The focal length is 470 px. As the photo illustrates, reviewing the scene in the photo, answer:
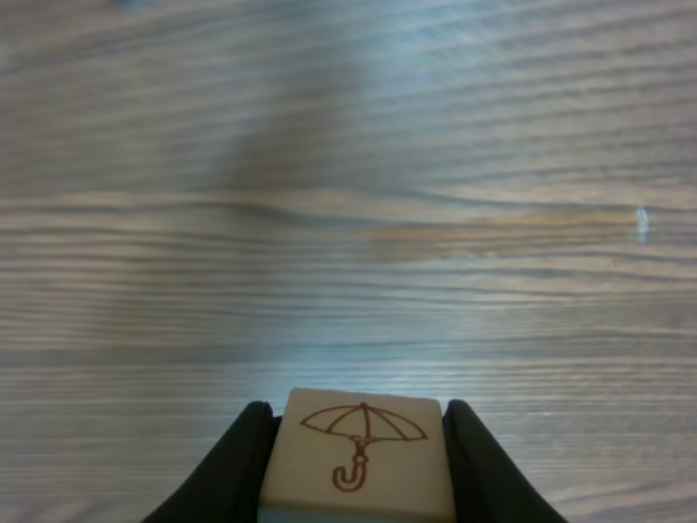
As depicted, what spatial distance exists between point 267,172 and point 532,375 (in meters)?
0.158

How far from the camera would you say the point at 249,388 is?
0.746ft

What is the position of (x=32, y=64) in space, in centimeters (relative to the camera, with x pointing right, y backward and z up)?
(-12.3, -18.0, 7.6)

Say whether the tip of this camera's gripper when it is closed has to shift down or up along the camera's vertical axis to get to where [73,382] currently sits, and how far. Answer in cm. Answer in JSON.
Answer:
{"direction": "down", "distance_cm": 2.4}

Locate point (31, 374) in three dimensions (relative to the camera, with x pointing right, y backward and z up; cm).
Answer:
(-15.2, -22.1, -5.4)

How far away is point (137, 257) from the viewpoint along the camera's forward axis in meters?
0.206

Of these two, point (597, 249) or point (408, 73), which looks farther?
point (597, 249)

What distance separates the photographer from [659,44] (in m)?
0.185

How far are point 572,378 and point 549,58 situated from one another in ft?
0.484

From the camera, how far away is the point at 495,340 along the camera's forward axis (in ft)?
0.733

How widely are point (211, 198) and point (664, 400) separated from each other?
9.48 inches

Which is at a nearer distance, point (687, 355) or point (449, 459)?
point (449, 459)

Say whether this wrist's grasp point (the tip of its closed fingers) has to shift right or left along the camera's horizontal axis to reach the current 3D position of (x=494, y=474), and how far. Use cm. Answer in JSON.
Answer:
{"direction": "right", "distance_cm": 2.2}

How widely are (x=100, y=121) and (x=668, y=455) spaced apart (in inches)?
12.50

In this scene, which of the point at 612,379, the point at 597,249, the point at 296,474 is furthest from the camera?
the point at 612,379

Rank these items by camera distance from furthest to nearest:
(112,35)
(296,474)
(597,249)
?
(597,249) > (112,35) > (296,474)

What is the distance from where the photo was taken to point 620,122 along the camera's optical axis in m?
0.194

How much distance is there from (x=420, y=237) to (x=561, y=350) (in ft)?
0.297

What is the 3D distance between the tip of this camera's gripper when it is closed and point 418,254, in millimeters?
124

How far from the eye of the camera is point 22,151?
0.190 meters

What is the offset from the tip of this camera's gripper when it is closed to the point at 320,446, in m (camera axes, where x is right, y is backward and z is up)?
(-0.003, 0.014, 0.002)

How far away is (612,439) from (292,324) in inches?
6.92

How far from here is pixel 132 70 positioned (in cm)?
18.2

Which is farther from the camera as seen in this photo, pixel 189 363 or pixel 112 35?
pixel 189 363

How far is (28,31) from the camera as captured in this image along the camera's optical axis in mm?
176

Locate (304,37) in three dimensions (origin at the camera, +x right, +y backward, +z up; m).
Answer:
(-0.017, -0.181, 0.086)

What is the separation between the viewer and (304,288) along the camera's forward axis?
21.3cm
